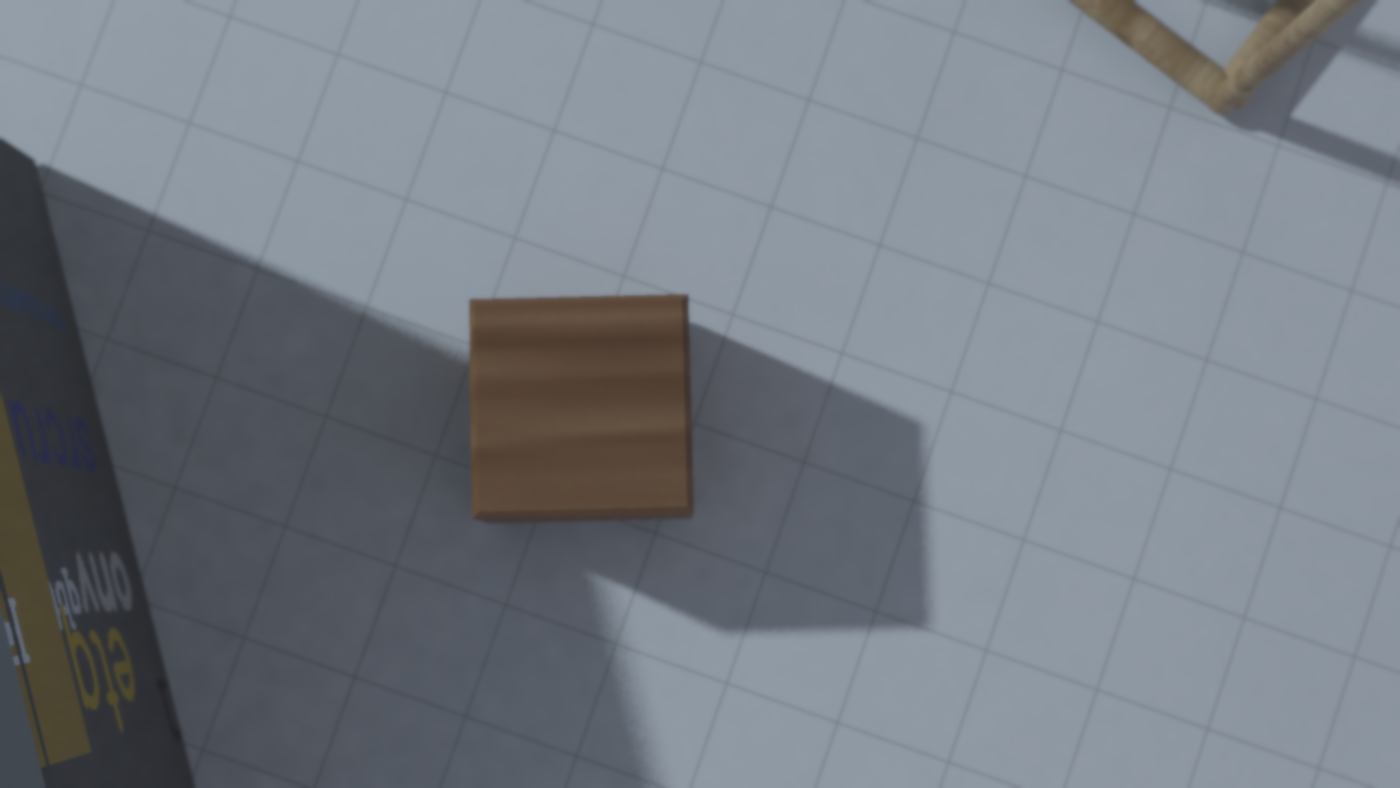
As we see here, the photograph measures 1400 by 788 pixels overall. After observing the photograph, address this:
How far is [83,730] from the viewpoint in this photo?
249 mm

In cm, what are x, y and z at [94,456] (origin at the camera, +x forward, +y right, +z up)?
(28.9, -8.3, -0.9)

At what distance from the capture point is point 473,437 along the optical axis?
0.27 m

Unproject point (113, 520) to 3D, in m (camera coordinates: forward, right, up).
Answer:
(0.289, -0.080, -0.017)

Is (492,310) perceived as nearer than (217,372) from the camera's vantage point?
Yes

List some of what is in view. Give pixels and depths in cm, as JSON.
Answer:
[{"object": "cube", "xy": [581, 408], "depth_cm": 27.2}]

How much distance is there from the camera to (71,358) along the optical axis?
11.45 inches

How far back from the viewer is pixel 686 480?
27.1 cm

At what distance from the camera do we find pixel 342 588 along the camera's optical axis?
11.71 inches

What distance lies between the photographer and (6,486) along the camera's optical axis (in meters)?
0.24

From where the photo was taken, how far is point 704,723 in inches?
11.68

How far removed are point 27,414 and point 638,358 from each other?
0.08 m

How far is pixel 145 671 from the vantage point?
0.28 m

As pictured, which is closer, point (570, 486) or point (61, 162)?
point (570, 486)

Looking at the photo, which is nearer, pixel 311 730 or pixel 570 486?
pixel 570 486

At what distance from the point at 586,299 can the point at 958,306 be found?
5.9 cm
